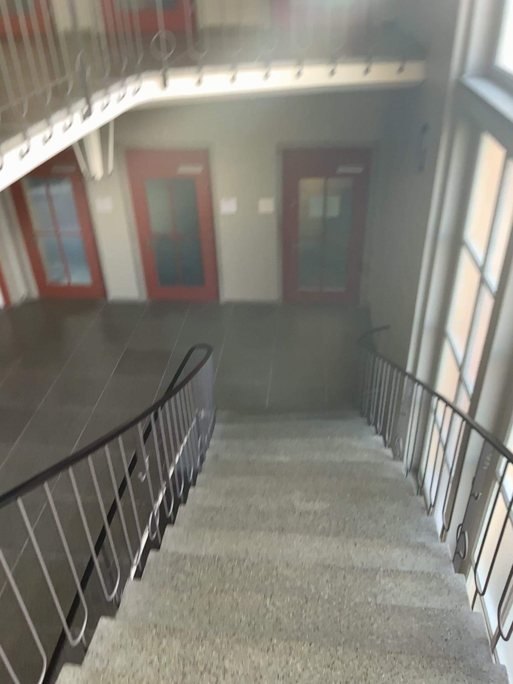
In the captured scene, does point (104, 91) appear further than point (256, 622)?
Yes

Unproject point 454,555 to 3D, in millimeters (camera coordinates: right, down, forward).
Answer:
(1027, 1126, 2971)

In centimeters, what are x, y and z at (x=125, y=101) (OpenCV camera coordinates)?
(-98, -178, 424)

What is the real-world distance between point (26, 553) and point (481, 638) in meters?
1.87

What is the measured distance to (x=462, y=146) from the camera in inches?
165

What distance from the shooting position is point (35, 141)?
126 inches

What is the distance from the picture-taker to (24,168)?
3.07 meters

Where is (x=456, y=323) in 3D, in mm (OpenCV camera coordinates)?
(1438, -121, 4105)

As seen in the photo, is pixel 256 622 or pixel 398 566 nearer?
pixel 256 622

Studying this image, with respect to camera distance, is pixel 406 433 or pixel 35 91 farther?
pixel 406 433

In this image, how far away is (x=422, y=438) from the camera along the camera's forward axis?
3990mm

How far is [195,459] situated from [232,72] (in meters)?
3.14

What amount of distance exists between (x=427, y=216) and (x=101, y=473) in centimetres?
341

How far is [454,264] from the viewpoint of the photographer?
4.53m

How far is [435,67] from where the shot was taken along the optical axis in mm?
4410

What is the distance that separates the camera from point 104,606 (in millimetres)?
2400

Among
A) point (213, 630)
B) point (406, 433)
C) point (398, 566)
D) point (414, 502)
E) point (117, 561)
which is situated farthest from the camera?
point (406, 433)

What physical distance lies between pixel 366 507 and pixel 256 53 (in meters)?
3.63

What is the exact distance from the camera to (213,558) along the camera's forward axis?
3041 mm

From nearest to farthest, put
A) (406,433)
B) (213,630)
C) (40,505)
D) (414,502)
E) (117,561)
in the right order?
(40,505) < (213,630) < (117,561) < (414,502) < (406,433)

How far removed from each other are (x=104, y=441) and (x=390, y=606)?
1.50 metres

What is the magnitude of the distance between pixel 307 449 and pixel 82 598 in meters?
2.85

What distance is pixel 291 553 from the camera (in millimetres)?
3131
